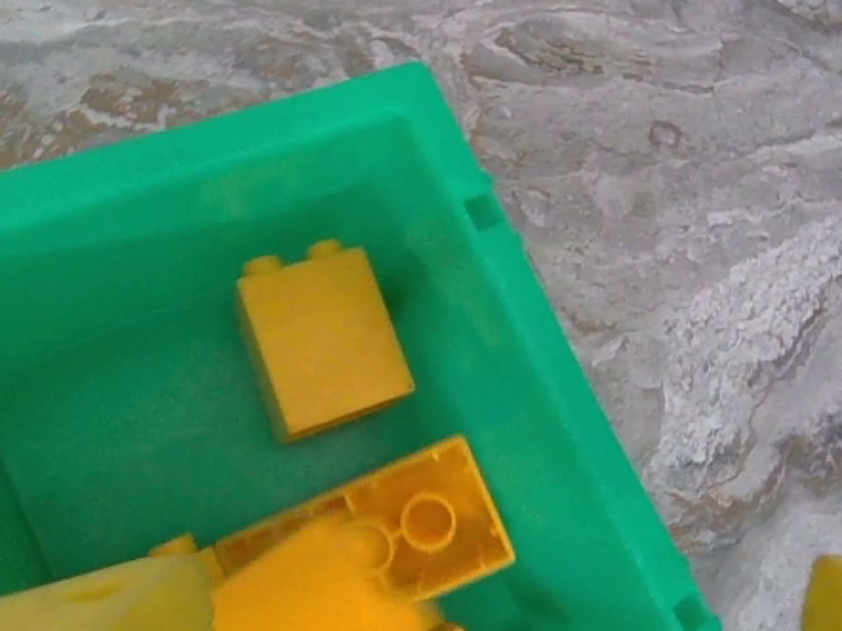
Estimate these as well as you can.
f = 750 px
<question>Is the yellow brick at pixel [315, 317] narrow enough for the jaws at an opening of 0.07 meters?</question>
<answer>yep</answer>
<question>If the robot picked up the yellow brick at pixel [315, 317], which horizontal direction would it need to carry it to reach the green bin at pixel [73, 416]?</question>
<answer>left</answer>
<question>With respect to the yellow brick at pixel [315, 317], does the green bin at pixel [73, 416] appear down or up in the frame?</question>
<answer>down</answer>
